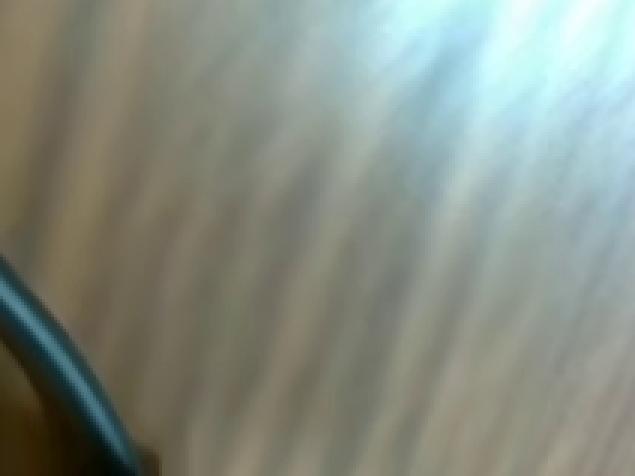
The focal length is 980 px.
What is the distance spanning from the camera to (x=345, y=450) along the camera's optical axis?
0.111 m

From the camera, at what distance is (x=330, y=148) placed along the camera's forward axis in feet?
0.298

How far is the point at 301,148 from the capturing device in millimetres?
89

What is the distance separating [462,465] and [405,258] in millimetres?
32

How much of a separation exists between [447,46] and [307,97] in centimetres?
1.4

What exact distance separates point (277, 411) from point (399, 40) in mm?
41

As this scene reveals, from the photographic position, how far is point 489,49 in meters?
0.092

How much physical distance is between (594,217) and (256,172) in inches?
1.57

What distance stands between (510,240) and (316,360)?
0.024m

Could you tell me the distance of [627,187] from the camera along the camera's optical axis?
0.354 feet

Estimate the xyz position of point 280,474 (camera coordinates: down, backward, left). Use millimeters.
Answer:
(26, -108, 5)

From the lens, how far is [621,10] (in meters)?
0.096

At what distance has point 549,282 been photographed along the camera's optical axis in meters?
0.111

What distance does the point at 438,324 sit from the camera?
0.107 metres

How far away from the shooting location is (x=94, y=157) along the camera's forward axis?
0.266 feet

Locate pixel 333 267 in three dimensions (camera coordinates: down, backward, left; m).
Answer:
(0.003, -0.098, -0.001)

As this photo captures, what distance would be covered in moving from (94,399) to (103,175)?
0.86 inches

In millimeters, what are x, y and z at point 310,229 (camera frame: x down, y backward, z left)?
(-1, -94, 1)
